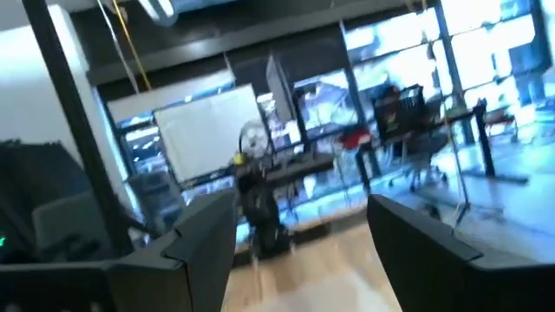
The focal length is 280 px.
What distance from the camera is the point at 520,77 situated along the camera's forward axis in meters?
3.959

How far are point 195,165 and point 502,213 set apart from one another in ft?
9.909

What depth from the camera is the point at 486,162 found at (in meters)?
3.116

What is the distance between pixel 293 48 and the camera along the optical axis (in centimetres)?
372.1

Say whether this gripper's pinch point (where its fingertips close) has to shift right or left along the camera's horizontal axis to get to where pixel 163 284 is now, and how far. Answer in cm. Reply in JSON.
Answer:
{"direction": "left", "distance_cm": 3.1}

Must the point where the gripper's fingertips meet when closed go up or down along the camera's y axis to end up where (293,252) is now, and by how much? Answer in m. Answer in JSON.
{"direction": "down", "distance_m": 0.245}

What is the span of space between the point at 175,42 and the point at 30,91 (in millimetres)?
1598

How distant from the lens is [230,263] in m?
0.093

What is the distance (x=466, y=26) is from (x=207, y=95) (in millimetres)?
3686

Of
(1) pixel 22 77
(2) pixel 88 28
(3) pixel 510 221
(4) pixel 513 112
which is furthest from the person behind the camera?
(4) pixel 513 112

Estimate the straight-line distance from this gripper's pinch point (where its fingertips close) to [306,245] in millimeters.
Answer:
713

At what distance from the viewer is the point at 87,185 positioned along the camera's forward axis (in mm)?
2934

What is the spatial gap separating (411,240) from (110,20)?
4.159m

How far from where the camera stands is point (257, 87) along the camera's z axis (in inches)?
143.44

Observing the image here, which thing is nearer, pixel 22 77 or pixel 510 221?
pixel 510 221

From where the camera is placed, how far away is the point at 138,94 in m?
3.418

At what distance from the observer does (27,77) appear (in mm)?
2923

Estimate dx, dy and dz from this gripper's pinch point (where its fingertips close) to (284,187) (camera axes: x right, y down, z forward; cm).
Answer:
(-0.6, 11.6, 107.5)

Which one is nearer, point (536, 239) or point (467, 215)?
point (536, 239)

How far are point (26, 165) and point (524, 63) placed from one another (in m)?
6.003

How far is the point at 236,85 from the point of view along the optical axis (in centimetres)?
361.8

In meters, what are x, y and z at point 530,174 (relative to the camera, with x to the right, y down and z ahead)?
(2.489, 0.191, 2.799)

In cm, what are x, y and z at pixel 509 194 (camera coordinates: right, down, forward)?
(209.4, 36.0, 257.1)

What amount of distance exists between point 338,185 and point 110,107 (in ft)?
9.939

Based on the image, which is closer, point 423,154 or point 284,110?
point 284,110

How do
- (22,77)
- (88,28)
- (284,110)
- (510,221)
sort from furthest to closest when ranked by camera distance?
(88,28) > (22,77) > (510,221) > (284,110)

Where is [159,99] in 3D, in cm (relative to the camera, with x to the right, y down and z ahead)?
(-153.0, -69.8, 345.5)
